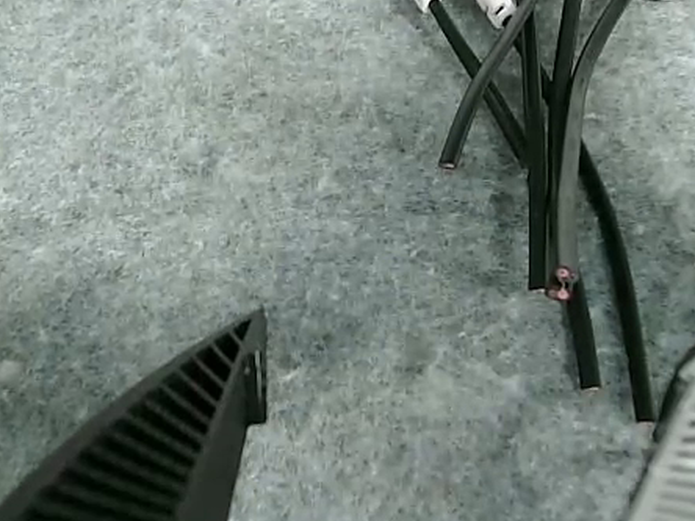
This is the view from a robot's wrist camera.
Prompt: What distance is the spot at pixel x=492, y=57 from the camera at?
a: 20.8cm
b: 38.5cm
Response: a: 20.8cm

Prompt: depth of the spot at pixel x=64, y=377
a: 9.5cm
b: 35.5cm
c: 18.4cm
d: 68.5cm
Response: c: 18.4cm

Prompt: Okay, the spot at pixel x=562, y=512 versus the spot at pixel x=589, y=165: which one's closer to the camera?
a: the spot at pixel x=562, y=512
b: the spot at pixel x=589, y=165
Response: a: the spot at pixel x=562, y=512

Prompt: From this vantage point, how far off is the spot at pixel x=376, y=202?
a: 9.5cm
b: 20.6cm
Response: b: 20.6cm

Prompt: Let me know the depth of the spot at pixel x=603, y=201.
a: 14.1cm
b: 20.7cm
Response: b: 20.7cm

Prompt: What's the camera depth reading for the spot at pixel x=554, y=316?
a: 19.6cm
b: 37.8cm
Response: a: 19.6cm

